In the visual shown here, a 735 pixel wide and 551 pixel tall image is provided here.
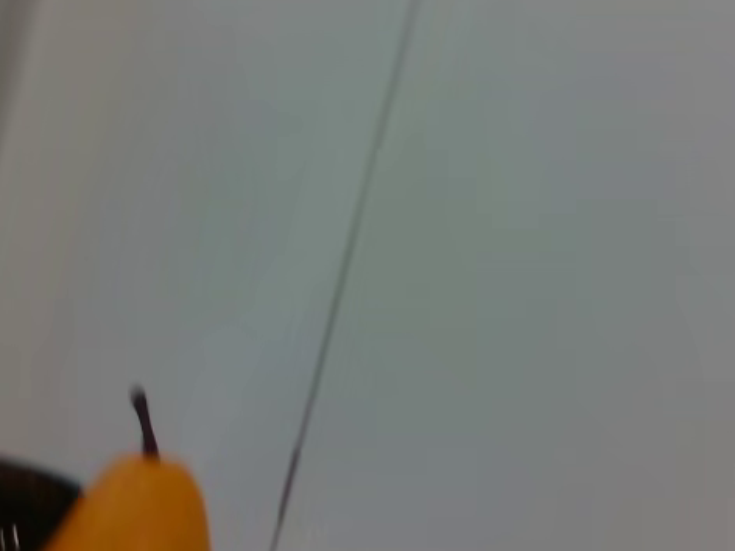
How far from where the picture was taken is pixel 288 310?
499 mm

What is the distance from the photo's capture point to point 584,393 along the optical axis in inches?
14.29

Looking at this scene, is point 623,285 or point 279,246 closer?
point 623,285

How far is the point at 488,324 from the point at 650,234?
8.2cm

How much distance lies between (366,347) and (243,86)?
7.58 inches

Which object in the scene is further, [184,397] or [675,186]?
[184,397]

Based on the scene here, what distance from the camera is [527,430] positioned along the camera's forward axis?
15.00 inches

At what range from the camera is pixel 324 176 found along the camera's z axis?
0.489 m

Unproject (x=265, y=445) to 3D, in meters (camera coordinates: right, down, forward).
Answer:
(-0.054, 0.090, 0.501)

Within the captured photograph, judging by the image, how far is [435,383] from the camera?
0.419 meters

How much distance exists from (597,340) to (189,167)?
1.046 ft

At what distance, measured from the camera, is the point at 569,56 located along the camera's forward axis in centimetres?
38.3

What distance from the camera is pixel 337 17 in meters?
0.496

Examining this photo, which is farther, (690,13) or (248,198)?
(248,198)

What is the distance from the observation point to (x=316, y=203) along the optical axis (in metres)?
0.492

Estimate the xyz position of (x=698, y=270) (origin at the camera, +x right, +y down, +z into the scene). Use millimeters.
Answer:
(117, -2, 333)

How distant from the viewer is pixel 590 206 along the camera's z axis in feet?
1.206

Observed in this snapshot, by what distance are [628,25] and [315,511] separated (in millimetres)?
269

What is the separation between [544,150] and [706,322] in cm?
10.0

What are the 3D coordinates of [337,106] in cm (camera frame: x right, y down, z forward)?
(-1.6, -8.7, 48.7)

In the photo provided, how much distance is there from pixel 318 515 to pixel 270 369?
0.084m
